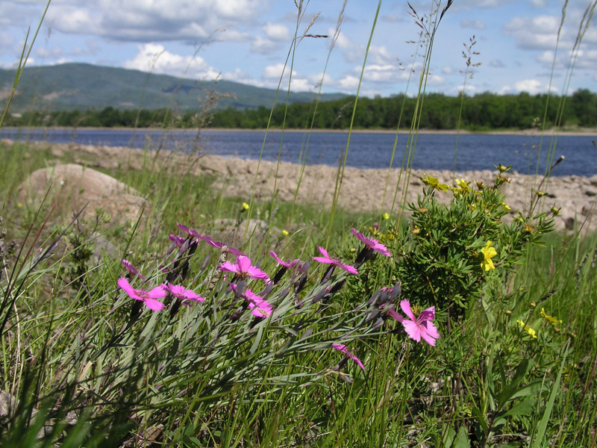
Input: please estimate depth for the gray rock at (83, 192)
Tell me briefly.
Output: The depth of the gray rock at (83, 192) is 2.62 meters.
